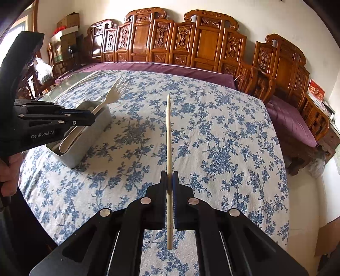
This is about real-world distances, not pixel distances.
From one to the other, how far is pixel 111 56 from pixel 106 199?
1692 millimetres

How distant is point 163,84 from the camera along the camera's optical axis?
542mm

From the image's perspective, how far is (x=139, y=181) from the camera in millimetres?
255

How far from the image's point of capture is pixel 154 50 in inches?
43.28

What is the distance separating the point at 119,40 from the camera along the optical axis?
3.643 feet

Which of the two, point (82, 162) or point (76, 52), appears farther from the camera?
point (76, 52)

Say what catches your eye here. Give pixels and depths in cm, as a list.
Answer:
- carved wooden bench [191,47]: 98.2 cm

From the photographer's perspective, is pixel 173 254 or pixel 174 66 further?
pixel 174 66

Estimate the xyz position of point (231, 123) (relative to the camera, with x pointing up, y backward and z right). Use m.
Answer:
(0.063, -0.388, 0.203)

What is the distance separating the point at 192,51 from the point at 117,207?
51.64 inches

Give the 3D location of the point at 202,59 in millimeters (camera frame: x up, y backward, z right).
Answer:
(794, -1021, 310)

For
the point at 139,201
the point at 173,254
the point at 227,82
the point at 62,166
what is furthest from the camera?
the point at 227,82

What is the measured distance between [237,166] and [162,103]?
0.308 metres

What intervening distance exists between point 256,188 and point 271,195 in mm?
52

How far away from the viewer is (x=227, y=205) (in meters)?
0.224

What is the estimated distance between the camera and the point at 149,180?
0.259m

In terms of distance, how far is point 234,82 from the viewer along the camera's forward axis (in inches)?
36.54

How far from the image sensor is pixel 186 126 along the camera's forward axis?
1.202 feet
